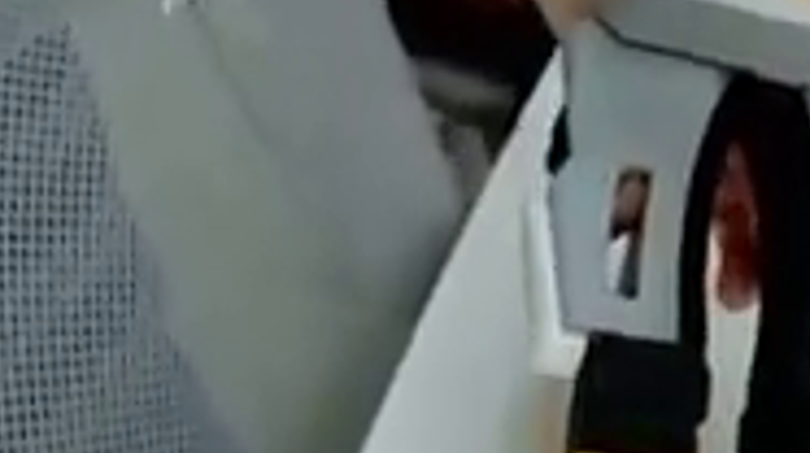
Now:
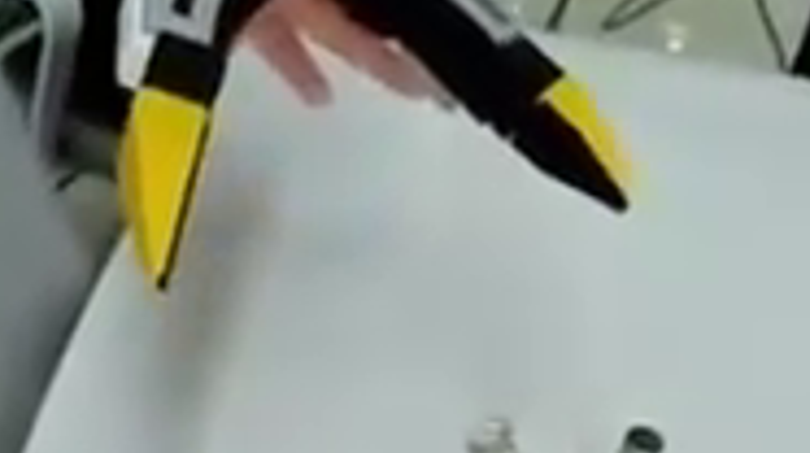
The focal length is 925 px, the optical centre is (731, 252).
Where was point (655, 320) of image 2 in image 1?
out of view
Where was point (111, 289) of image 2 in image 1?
[482, 228]
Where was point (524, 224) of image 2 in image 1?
out of view
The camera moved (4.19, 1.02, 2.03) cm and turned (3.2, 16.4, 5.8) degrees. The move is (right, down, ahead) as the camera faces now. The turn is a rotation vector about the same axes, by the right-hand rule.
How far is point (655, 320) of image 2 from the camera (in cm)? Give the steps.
In image 1: out of view, so can't triangulate
Estimated depth ≈ 38.4 cm
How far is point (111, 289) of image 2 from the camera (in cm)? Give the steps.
In image 1: (482, 228)
Lens distortion: too large to triangulate
Estimated depth ≈ 29.7 cm
